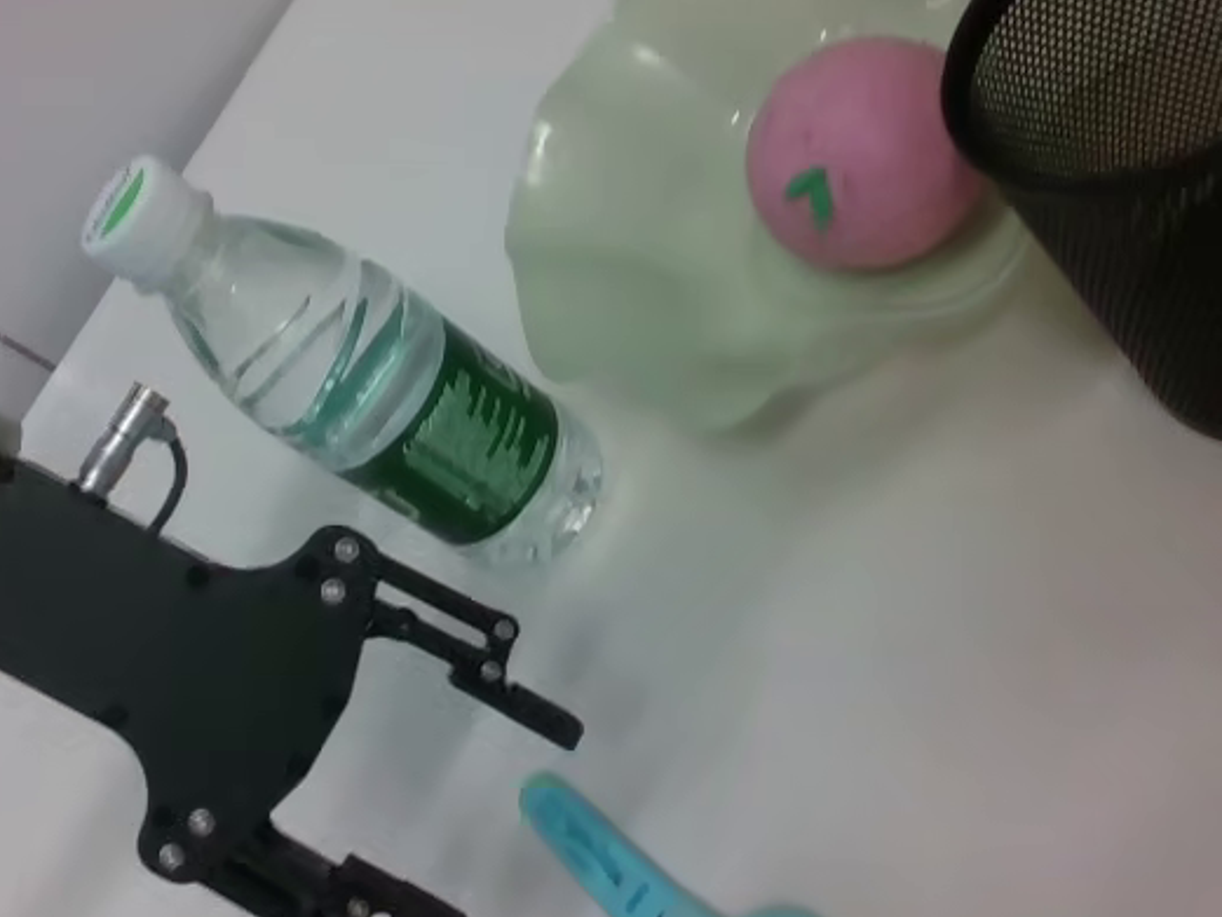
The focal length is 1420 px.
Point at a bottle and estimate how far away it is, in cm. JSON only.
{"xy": [308, 334], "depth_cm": 39.3}
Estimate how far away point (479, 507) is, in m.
0.434
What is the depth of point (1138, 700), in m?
0.314
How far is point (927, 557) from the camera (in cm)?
36.7
